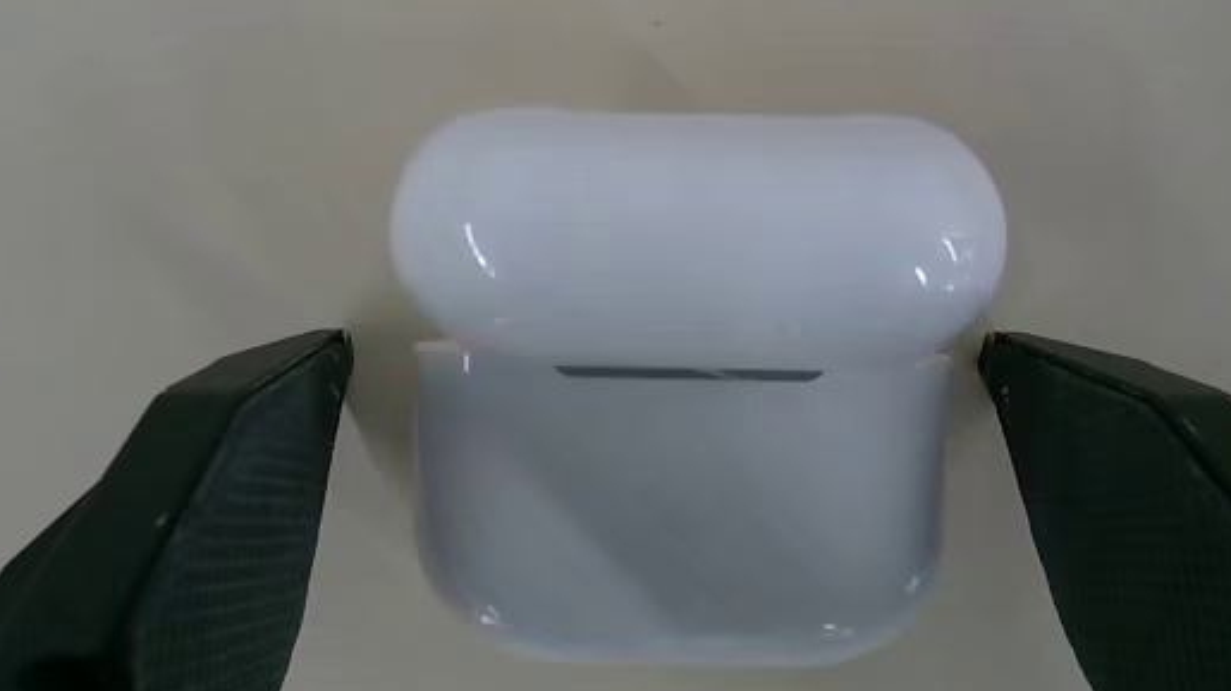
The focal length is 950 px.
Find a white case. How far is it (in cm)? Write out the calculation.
Pixel: (689, 386)
Opposite edges: (691, 659), (699, 114)
Size in the image = √((699 − 691)² + (659 − 114)²) = 545 px
True size ≈ 5.1 cm
Distance = focal length × true size / size in the image = 950 × 5.1 / 545 = 8.9 cm
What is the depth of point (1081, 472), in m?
0.081
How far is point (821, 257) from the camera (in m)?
0.074
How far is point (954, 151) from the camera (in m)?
0.078
